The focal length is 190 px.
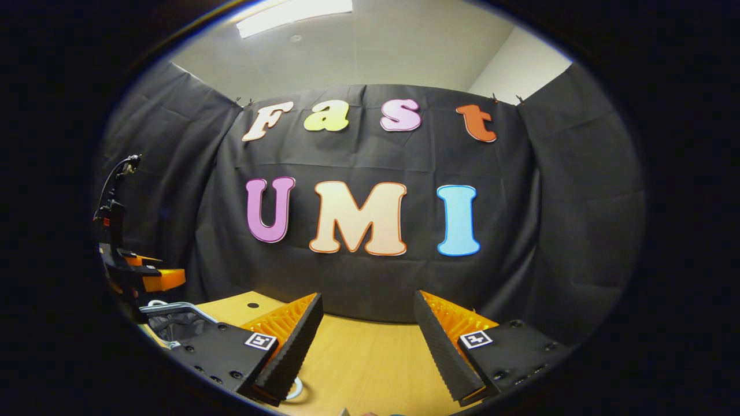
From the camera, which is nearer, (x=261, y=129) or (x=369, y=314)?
(x=369, y=314)

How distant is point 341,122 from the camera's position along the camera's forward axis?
80.4 centimetres

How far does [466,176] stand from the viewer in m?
0.696

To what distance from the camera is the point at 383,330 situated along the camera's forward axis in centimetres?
58.2

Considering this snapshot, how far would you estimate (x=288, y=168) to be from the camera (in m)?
0.755

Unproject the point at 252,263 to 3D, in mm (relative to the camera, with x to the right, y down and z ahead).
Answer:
(-556, 270, 717)

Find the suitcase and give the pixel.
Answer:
(173, 323)

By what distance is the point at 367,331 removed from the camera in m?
0.566

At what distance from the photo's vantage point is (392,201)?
2.363 ft

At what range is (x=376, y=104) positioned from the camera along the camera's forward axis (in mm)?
819

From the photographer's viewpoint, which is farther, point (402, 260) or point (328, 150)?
point (328, 150)

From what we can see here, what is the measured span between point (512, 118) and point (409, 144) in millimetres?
679

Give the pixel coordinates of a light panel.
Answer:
(295, 14)

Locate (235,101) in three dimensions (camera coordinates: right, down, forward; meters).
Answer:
(-0.979, -0.914, 0.832)

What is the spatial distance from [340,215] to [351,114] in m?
0.581

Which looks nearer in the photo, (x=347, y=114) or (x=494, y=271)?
(x=494, y=271)

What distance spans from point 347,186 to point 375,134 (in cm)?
31.9

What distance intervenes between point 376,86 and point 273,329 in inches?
47.10

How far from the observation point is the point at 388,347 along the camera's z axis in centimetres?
46.8
